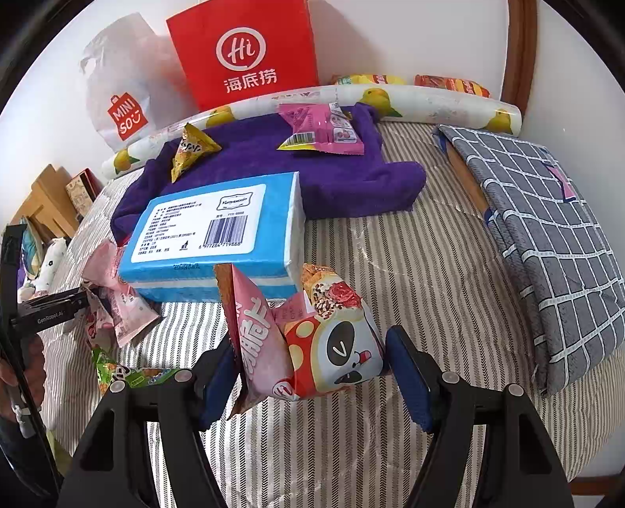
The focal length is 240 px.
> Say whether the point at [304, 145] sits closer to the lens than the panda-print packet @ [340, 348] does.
no
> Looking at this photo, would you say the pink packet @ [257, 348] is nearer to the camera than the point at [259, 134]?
yes
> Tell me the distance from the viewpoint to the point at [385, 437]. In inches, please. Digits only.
4.6
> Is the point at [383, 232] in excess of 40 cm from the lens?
no
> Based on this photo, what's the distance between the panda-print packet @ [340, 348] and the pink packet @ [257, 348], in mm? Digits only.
31
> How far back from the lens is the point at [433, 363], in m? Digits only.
0.076
